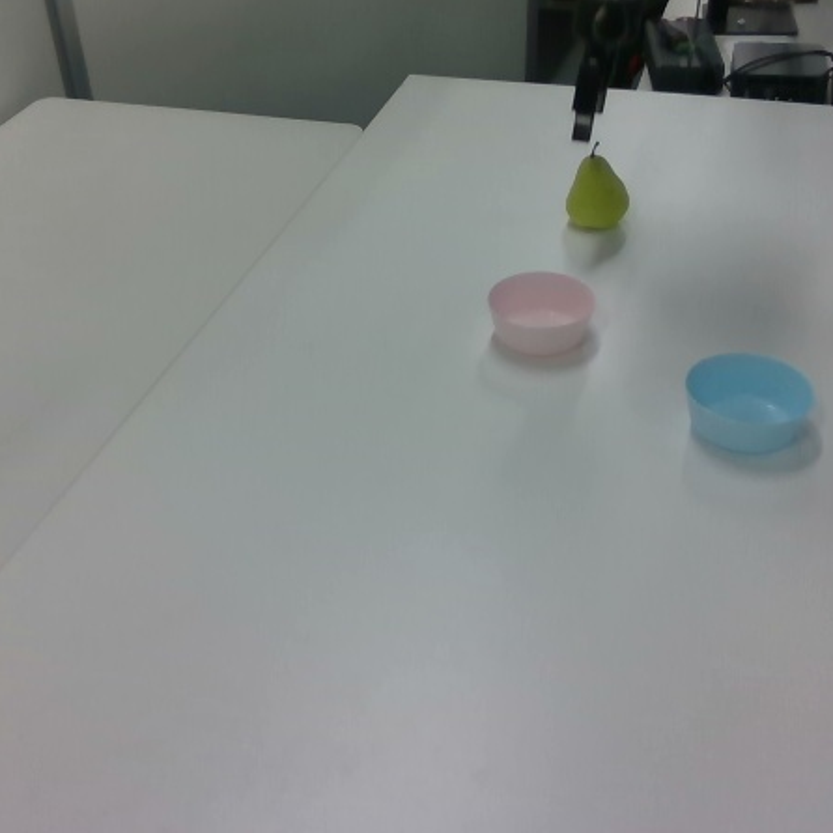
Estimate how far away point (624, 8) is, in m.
1.26
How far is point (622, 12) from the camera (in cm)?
125.9
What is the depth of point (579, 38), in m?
1.29
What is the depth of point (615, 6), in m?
1.26
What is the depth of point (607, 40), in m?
1.28
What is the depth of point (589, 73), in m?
1.27
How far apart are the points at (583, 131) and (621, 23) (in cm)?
12.6
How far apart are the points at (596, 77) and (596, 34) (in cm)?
5.0
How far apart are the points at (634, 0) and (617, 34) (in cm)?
4.4
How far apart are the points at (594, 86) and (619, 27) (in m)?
0.07
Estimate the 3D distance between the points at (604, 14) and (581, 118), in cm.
11.7
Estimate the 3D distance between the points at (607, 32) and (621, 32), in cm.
1.5
